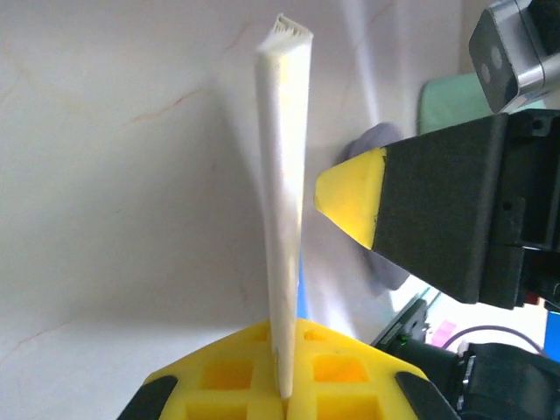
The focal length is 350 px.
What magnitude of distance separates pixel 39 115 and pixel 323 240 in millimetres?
182

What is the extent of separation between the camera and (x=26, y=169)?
0.363ft

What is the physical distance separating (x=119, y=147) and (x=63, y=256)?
45mm

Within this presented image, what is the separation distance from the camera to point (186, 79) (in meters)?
0.152

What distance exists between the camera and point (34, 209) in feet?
0.371

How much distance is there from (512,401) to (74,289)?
12.42 inches

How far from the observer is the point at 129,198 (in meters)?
0.137

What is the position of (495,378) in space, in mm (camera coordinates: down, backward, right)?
(139, -280, 177)

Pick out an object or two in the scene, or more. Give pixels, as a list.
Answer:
- notebook (284,175)

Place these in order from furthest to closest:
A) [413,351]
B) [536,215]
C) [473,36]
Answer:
[413,351] > [473,36] > [536,215]

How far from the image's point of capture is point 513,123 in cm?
10.5

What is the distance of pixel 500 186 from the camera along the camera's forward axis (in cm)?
10.7

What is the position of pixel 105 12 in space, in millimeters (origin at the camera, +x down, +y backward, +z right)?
(-72, -124, -64)

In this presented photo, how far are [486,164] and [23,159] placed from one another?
14.5 centimetres

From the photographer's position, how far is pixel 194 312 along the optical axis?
0.546ft

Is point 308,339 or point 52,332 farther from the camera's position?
point 52,332

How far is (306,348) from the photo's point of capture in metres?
0.073

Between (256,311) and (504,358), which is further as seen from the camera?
(504,358)
